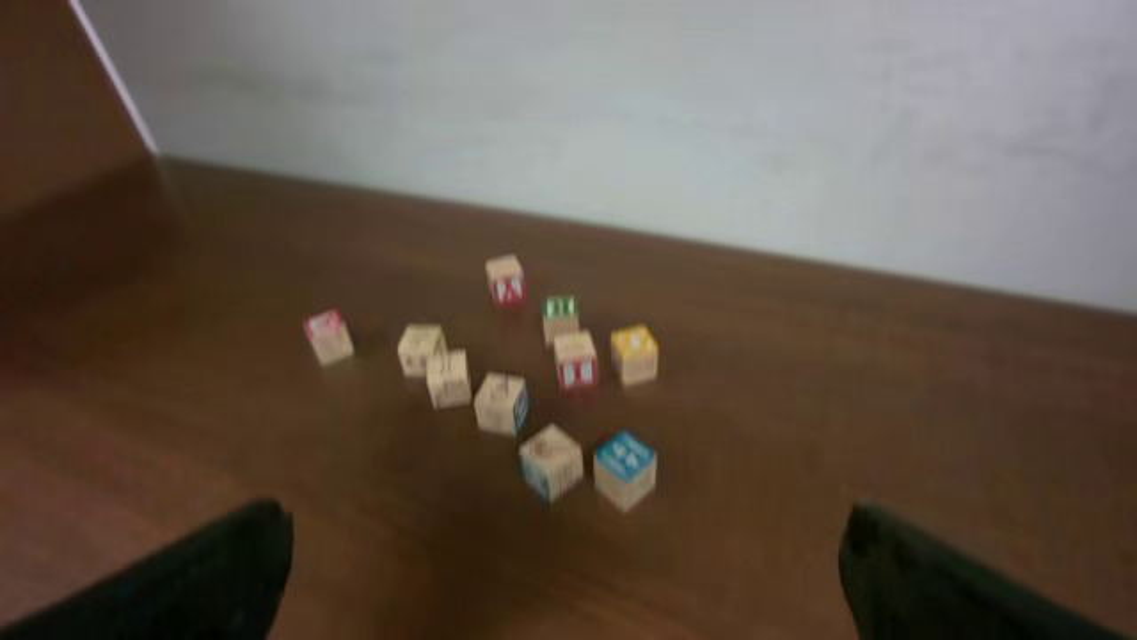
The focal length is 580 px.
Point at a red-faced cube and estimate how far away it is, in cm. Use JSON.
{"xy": [503, 267], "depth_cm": 55.3}
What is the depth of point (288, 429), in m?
0.45
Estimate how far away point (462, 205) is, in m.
0.73
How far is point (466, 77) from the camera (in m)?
0.64
